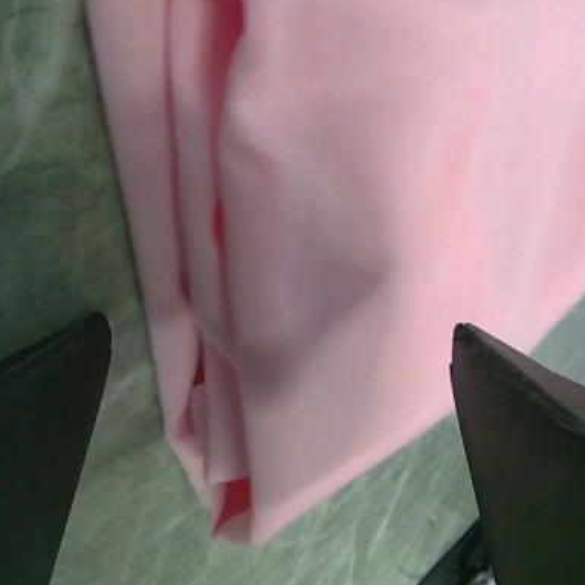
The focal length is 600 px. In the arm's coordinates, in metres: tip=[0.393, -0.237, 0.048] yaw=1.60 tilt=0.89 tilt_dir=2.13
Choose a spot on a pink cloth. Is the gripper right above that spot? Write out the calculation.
Pink cloth: at (390, 122)
Where the gripper would land: (278, 334)
Offset right in the picture ≈ 0.032 m
Offset up in the picture ≈ 0.048 m
Picture right, in the arm's axes = (cos(yaw), sin(yaw)) = (cos(1.60), sin(1.60)) = (-0.029, 1.000)
Picture up, in the arm's axes = (-sin(yaw), cos(yaw)) = (-1.000, -0.029)
Move = offset right · picture right + offset up · picture up = 0.032 · (-0.029, 1.000) + 0.048 · (-1.000, -0.029) = (-0.049, 0.031) m
Goal = tip + move = (0.393, -0.237) + (-0.049, 0.031) = (0.344, -0.206) m
Distance to move = √((-0.049)² + 0.031²) = 0.058 m
Lined up (within 0.02 m)? 0.058 ≥ 0.02, so no
